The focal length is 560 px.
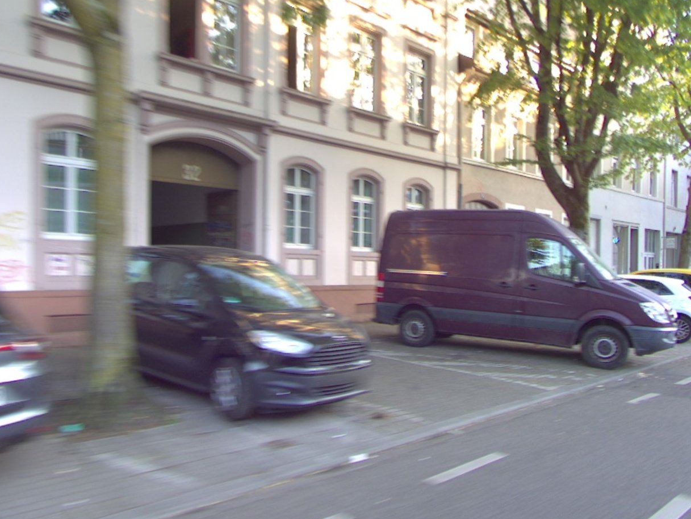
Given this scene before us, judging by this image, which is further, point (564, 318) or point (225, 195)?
point (225, 195)

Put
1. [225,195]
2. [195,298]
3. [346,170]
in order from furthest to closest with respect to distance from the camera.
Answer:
[346,170] > [225,195] > [195,298]

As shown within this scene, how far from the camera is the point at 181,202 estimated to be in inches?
580

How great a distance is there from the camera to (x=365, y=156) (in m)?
14.8

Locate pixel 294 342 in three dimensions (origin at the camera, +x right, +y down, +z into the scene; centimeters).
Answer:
(-51, 78, 551)

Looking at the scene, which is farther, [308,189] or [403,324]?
[308,189]

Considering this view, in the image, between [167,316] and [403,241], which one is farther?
[403,241]

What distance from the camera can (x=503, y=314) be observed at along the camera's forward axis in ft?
33.7

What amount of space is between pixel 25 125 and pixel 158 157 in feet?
8.98

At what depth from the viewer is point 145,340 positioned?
21.1ft

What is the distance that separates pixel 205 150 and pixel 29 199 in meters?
4.00

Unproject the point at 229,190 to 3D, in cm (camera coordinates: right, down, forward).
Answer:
(-268, -154, 1281)

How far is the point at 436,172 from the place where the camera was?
16982 millimetres

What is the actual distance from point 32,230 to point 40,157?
121 cm

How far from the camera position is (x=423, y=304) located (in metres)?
11.3

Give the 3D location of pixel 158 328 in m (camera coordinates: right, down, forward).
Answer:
(-2.14, 0.75, 6.28)

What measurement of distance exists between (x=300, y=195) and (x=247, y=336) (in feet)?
29.4

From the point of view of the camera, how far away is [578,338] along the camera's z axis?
33.9ft

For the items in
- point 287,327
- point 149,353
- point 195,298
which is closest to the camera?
point 287,327

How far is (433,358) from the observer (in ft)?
30.9

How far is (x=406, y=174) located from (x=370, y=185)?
114cm

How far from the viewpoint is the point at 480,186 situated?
18657 millimetres

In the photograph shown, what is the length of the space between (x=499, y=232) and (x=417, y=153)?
619 centimetres
